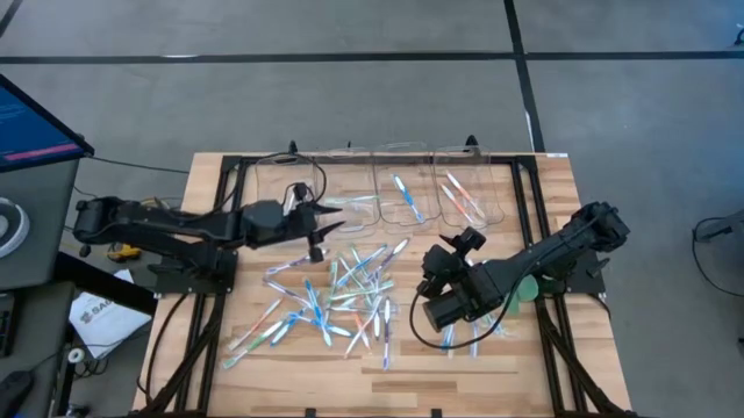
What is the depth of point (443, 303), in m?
0.68
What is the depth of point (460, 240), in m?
0.77
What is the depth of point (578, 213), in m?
0.67
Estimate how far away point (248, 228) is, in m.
0.75
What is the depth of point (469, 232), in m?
0.76
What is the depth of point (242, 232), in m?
0.74
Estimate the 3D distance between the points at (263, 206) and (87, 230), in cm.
32.4
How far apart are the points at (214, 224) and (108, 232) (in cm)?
18.4
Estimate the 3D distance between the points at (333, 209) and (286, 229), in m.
0.12
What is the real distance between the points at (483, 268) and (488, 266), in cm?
1.1
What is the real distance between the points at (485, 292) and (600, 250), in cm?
22.3
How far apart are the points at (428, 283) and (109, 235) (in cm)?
63.0
